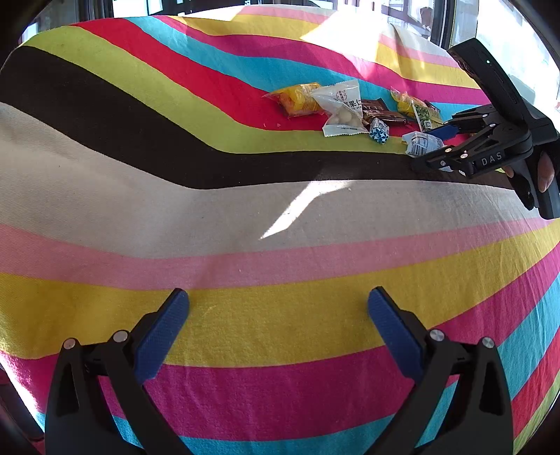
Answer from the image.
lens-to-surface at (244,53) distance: 218 mm
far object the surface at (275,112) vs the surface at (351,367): The surface at (275,112)
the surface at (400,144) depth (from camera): 217 mm
